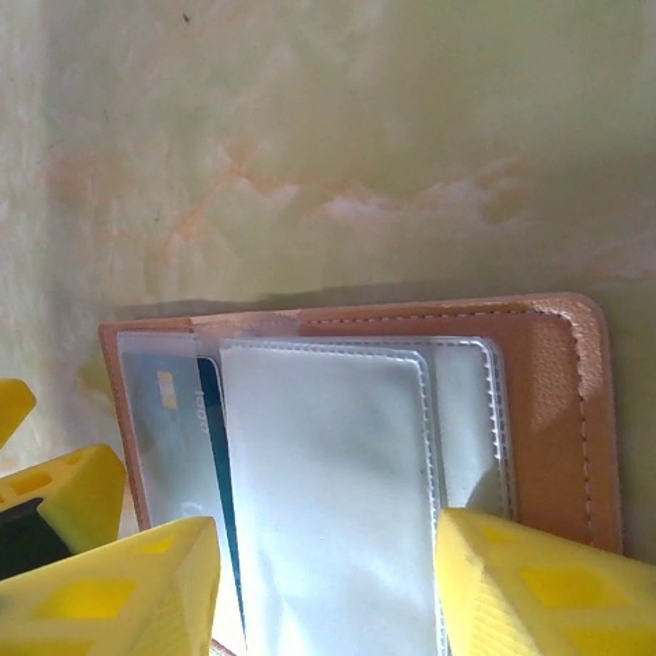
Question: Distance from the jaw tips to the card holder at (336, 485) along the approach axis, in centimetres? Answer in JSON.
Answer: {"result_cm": 2.4}

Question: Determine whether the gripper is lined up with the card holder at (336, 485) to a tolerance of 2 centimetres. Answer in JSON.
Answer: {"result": true}

